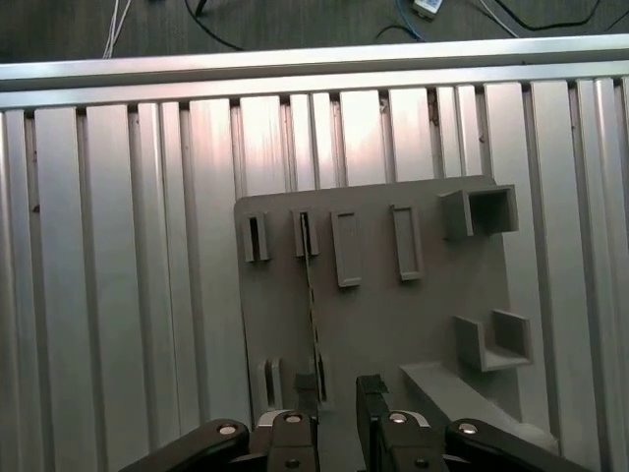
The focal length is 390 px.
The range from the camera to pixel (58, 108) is 302 millimeters.
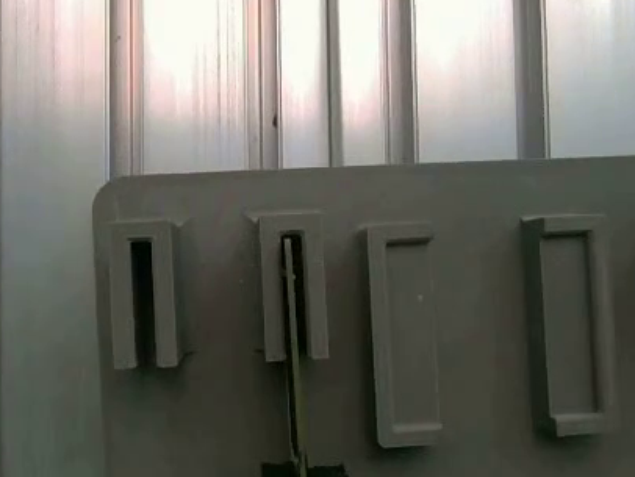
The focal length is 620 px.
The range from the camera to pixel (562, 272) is 174 millimeters.
